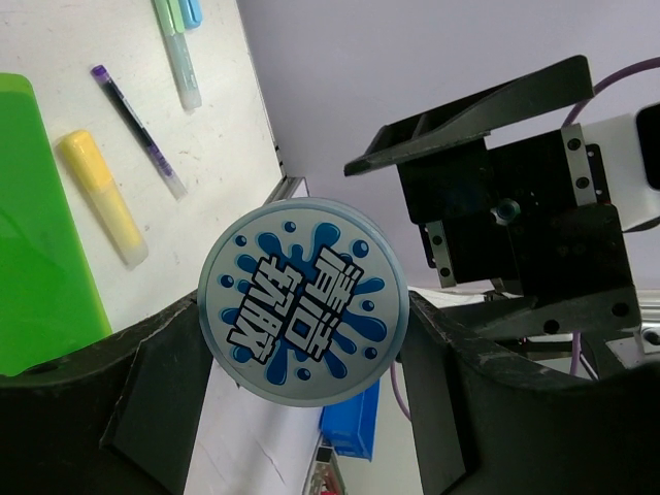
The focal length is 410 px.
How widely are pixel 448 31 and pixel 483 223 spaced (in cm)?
47.3

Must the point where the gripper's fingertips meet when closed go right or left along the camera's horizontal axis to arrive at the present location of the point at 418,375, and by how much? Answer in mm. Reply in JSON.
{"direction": "right", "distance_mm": 32}

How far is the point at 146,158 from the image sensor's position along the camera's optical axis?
1.255 feet

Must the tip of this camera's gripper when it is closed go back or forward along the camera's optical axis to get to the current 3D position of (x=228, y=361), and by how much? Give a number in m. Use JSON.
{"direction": "back", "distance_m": 0.024}

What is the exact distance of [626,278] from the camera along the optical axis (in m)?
0.198

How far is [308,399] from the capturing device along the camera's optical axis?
0.125 m

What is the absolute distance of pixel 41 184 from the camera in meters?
0.279

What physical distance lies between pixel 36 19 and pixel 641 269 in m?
0.914

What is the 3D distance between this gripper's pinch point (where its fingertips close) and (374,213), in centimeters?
66.6

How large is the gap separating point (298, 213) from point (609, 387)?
87 millimetres

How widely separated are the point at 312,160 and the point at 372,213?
0.158 m

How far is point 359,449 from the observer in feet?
2.965

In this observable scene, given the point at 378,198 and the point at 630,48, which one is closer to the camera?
the point at 630,48

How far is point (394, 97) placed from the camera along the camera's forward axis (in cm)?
65.6

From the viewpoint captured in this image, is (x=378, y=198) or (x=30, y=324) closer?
(x=30, y=324)

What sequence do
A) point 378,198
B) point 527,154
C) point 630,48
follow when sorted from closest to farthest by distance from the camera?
point 527,154
point 630,48
point 378,198

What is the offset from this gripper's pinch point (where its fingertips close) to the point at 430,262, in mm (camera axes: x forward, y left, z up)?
(102, -73, 10)

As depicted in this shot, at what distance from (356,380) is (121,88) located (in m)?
0.348

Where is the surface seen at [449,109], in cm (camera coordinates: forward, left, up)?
(21.2, -6.6, 7.4)

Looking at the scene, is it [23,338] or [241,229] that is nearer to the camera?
[241,229]

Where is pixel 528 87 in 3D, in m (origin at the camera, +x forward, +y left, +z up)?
(0.184, -0.094, 0.075)

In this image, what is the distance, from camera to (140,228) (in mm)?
374

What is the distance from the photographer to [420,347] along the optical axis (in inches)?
4.30

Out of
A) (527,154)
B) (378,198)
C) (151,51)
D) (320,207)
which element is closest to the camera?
(320,207)

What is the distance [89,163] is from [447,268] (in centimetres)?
26.7

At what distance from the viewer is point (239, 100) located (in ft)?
1.821

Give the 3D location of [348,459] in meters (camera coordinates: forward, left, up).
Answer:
(1.212, -0.077, -0.626)
